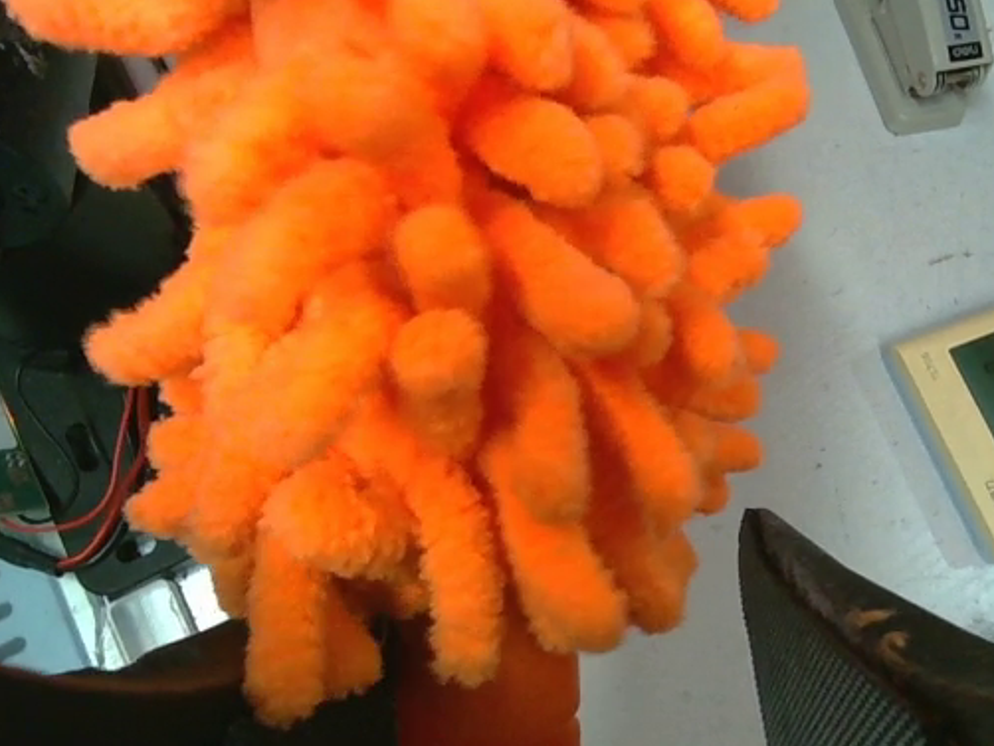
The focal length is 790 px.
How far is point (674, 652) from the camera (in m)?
0.24
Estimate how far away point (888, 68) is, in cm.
29.6
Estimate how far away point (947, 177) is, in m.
0.30
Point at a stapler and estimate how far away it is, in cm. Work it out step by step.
Pixel: (909, 0)
Opposite edges: (854, 43), (983, 16)
Span in the image = √((983 − 854)² + (43 − 16)²) = 132 px
Real span ≈ 4.9 cm
Depth = focal length × real span ÷ span in the image = 790 × 4.9 ÷ 132 = 29.3 cm
